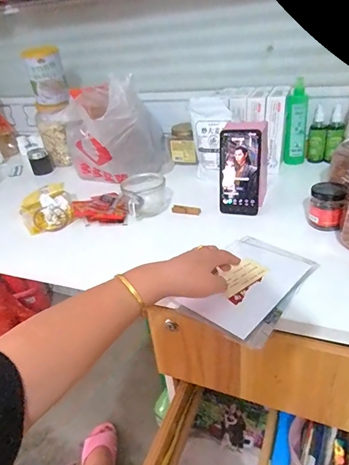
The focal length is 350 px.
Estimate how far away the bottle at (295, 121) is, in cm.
84.0
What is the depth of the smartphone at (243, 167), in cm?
67.4
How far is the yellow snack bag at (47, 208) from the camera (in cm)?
75.5
